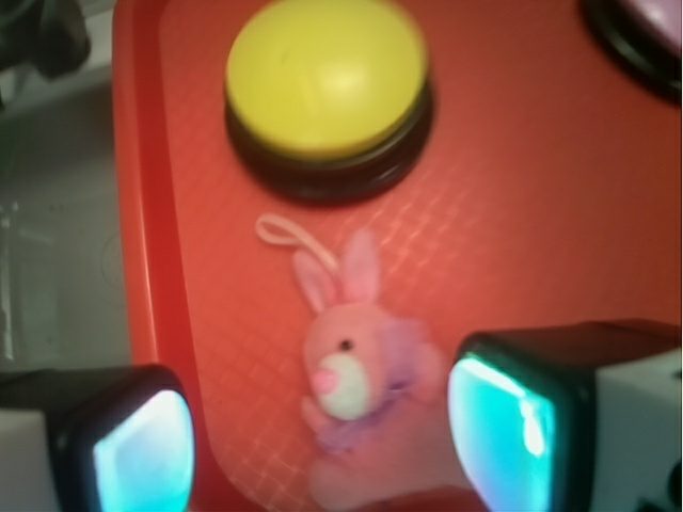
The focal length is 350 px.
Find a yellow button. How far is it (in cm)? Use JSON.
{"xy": [326, 80], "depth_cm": 11.5}
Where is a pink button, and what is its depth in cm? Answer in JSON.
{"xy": [645, 27], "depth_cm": 13.3}
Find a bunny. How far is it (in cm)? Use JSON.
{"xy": [359, 373], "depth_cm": 10.1}
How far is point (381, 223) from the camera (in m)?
0.143
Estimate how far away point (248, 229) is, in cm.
14.6
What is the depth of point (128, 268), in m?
0.129
